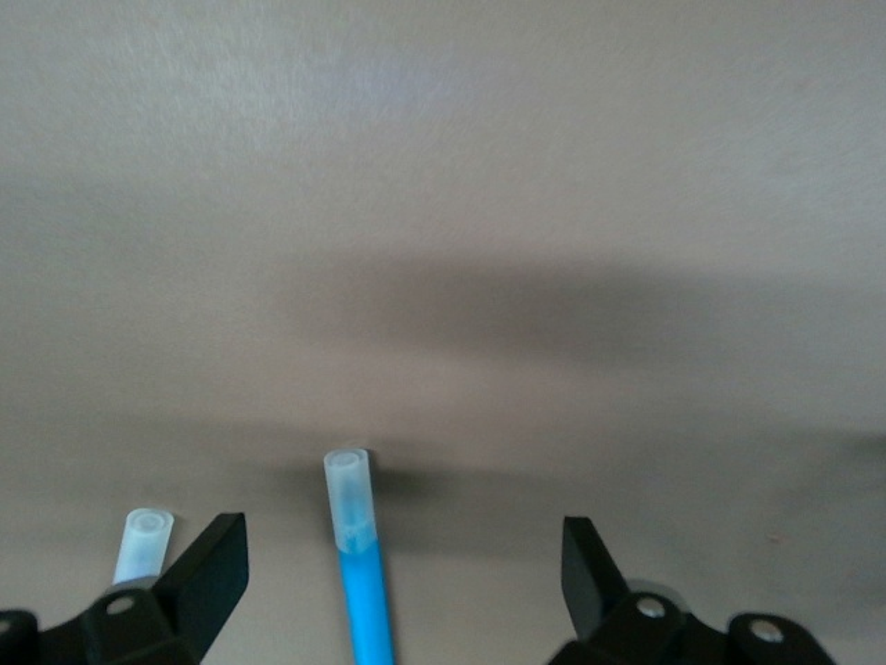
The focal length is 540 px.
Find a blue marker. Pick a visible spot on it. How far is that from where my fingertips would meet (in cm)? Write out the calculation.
Where the fingertips would meet: pixel (411, 529), depth ≈ 16.4 cm
Blue marker: pixel (346, 464), depth ≈ 19.0 cm
Ahead = object depth − fingertip depth = 19.0 − 16.4 = 2.6 cm
Right of the fingertips ≈ -2.5 cm
Down from the fingertips ≈ -1.4 cm
Straight-line distance = √(ahead² + right² + down²) = √(2.6² + (-2.5)² + (-1.4)²) = 3.9 cm
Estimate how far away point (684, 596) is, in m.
0.215
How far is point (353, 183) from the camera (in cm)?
17.0
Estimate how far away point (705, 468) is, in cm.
20.0
